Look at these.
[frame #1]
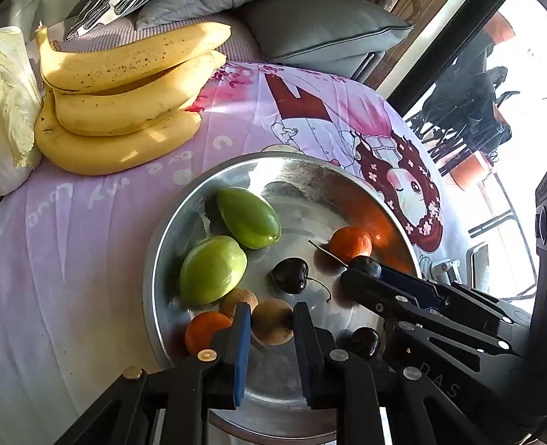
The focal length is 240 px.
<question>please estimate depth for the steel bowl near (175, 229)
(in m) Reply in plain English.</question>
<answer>0.158 m from the camera.</answer>
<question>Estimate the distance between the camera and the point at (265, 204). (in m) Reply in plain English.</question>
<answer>0.182 m from the camera.</answer>
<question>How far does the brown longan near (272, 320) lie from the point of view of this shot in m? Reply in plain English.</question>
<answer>Close to 0.115 m.</answer>
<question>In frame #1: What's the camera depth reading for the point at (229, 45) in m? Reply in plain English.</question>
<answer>About 0.359 m from the camera.</answer>
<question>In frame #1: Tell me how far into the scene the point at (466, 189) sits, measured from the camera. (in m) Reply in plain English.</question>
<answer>Roughly 1.249 m from the viewpoint.</answer>
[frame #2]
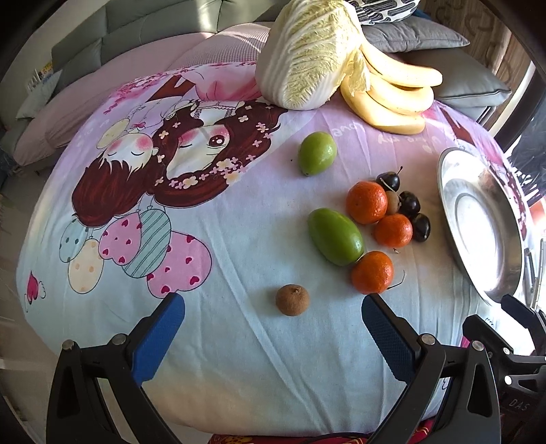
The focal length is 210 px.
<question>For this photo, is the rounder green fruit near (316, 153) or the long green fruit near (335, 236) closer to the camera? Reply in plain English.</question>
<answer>The long green fruit.</answer>
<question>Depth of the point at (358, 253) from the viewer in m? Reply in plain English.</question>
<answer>I'd say 0.158 m.</answer>
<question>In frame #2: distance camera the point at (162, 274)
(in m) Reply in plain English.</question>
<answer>Roughly 0.171 m from the viewpoint.</answer>
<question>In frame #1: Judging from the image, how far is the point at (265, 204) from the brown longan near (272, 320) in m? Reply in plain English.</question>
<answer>Straight line: 0.092 m.</answer>
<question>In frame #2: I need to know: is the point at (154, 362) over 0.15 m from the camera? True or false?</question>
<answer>false</answer>
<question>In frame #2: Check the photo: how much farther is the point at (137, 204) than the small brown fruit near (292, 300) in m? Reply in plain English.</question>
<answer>My estimate is 0.054 m.</answer>
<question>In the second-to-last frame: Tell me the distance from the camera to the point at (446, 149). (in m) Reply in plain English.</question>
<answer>I'd say 0.845 m.</answer>
